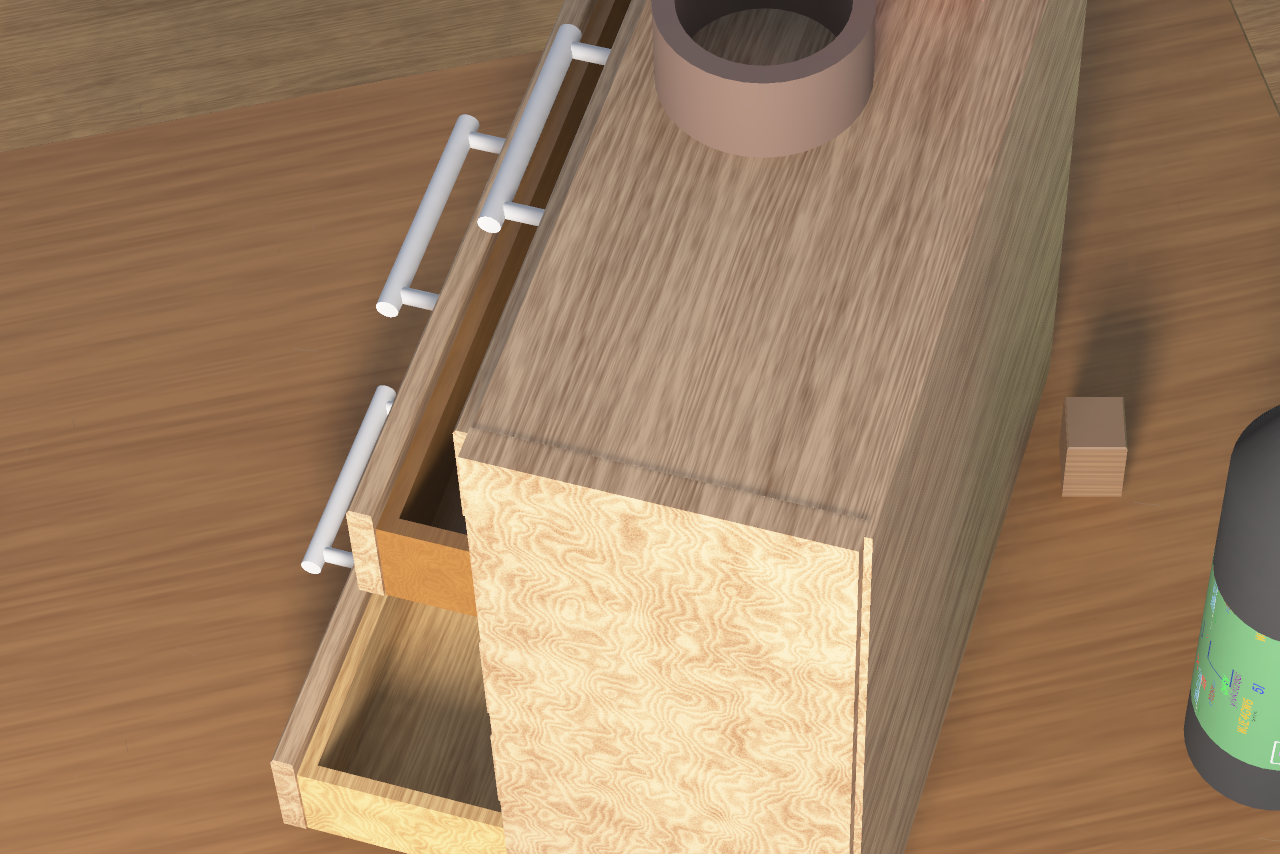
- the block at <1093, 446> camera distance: 6ft
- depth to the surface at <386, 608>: 6ft
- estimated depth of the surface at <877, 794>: 5ft
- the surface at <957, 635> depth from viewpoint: 6ft
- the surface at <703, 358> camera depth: 5ft
